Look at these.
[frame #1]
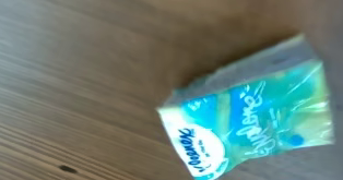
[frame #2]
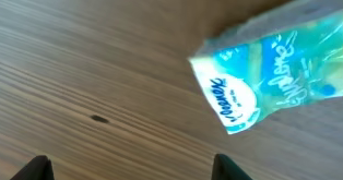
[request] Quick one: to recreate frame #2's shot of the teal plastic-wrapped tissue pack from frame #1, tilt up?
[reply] no
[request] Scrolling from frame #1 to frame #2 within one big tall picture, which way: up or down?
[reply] down
